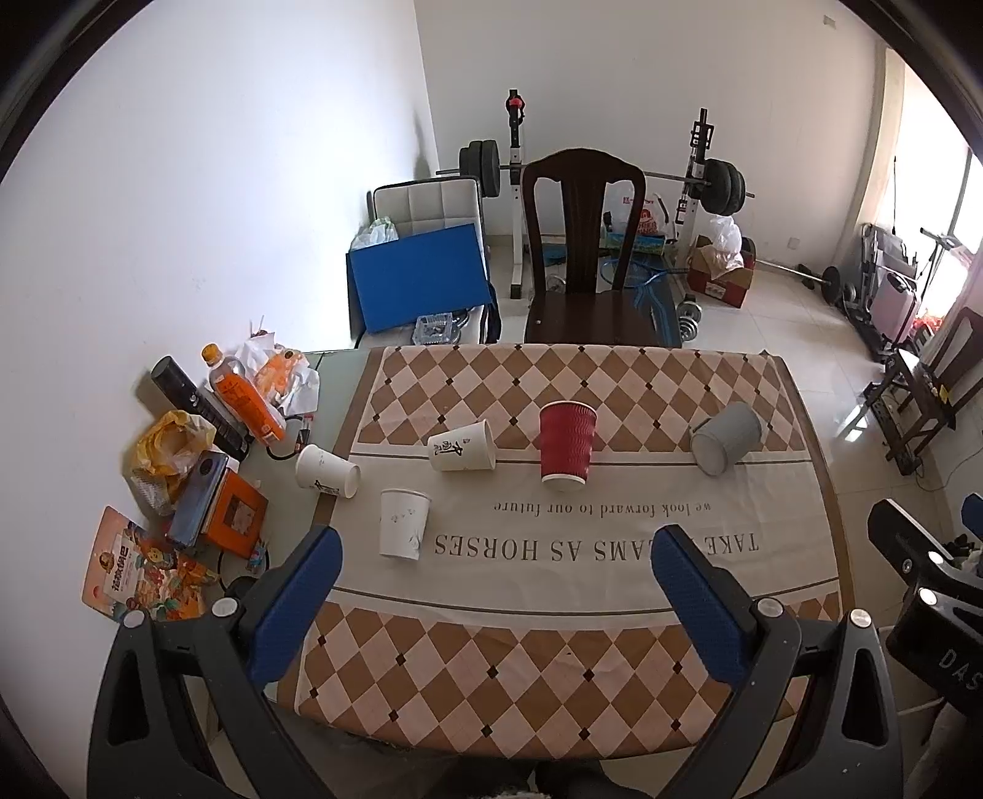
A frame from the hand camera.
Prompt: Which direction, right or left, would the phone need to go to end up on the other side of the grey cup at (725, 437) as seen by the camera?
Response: right

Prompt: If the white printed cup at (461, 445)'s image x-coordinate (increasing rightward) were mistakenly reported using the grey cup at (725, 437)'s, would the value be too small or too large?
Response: too large

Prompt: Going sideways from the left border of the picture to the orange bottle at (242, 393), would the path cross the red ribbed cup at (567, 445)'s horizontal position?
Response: no

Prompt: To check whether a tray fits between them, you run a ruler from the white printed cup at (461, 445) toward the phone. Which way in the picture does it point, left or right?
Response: left

